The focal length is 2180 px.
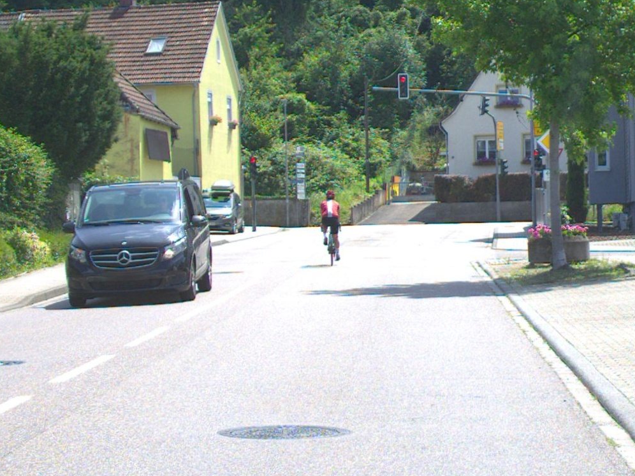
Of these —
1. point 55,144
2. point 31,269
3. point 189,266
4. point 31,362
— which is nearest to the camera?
point 31,362

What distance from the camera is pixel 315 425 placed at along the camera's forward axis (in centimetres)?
1447

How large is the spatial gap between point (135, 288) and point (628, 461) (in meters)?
21.0

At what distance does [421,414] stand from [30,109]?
136 ft

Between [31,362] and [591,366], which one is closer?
[591,366]

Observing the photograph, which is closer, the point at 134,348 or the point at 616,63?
the point at 134,348

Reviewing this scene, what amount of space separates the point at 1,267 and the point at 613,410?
24.7 metres

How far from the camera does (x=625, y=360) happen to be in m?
19.3

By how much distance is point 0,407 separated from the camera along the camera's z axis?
1579 cm

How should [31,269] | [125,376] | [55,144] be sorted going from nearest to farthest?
[125,376] < [31,269] < [55,144]

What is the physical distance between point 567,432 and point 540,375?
4.31 meters

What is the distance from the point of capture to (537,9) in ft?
118

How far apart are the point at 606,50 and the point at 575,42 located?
562 mm

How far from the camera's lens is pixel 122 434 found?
13.8 metres

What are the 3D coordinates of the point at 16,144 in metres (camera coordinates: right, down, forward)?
(-6.54, -2.03, 47.82)

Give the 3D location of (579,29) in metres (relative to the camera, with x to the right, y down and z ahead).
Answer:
(4.35, -3.45, 36.23)

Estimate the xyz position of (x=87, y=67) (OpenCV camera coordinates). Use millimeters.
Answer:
(-5832, -4289, 55761)

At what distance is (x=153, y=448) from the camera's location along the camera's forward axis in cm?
1324

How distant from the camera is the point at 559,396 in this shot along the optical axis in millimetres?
16664

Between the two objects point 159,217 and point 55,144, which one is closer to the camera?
point 159,217

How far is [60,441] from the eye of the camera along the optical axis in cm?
1343

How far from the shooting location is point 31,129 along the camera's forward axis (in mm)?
49370

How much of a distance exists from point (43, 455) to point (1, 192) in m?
34.2
